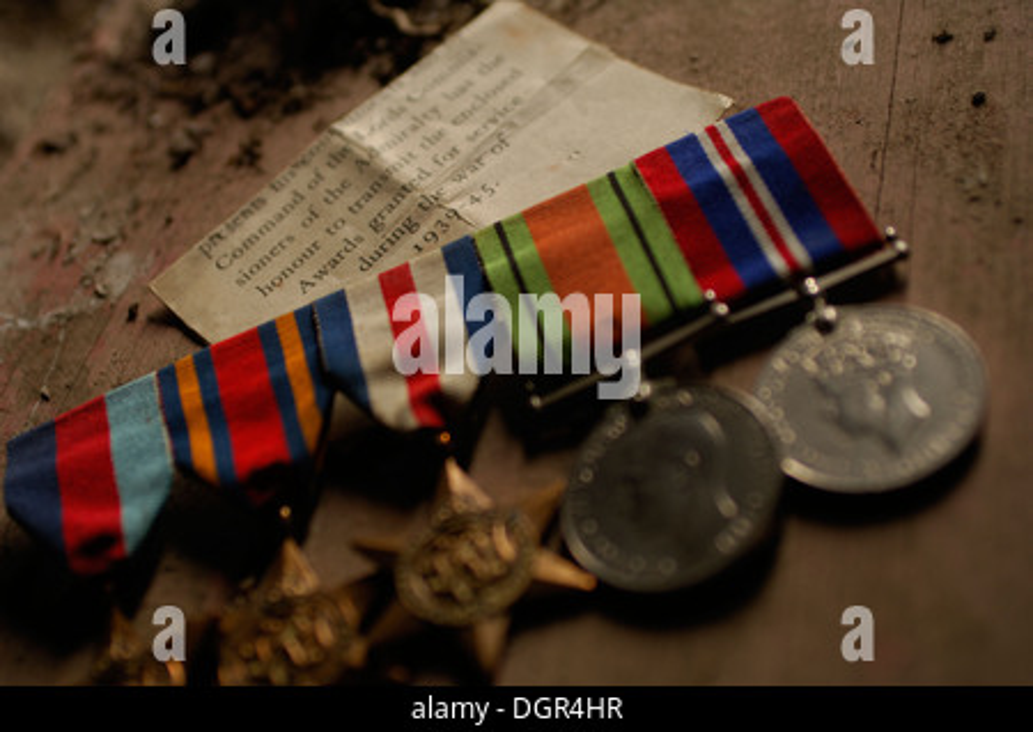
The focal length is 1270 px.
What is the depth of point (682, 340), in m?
0.212
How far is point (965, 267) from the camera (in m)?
0.213
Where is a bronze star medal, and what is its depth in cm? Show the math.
Location: (471, 567)
Opposite edges: (370, 632), (561, 494)
Size in pixels = √((561 − 370)² + (632 − 494)²) = 236 px
True size ≈ 3.7 cm
Distance from the camera = focal length × true size ÷ size in pixels = 1270 × 3.7 ÷ 236 = 19.9 cm
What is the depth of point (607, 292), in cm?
21.5
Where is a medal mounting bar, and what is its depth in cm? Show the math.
Location: (735, 315)
Opposite edges: (529, 398), (910, 251)
Size in pixels = √((910 − 529)² + (398 − 251)²) = 408 px
True size ≈ 6.8 cm
Distance from the camera = focal length × true size ÷ size in pixels = 1270 × 6.8 ÷ 408 = 21.2 cm
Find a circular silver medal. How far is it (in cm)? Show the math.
Location: (873, 398)
Opposite edges: (772, 421), (983, 375)
Size in pixels = √((983 − 772)² + (421 − 375)²) = 216 px
True size ≈ 3.4 cm
Distance from the camera = focal length × true size ÷ size in pixels = 1270 × 3.4 ÷ 216 = 20.0 cm
